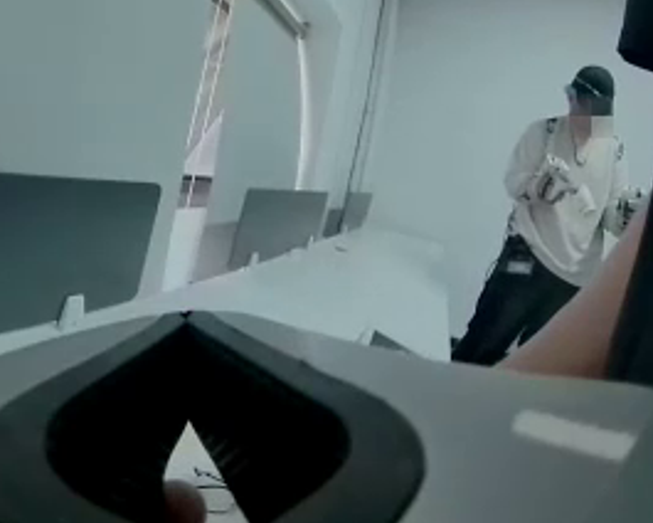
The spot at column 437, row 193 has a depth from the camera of 2.71m.
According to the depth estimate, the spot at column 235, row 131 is 1.26m from the camera.
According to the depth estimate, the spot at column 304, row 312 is 0.98m from the camera.
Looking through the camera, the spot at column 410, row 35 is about 2.56m away.
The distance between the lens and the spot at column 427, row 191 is 2.72m.
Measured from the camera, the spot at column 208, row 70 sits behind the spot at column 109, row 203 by 0.48m.
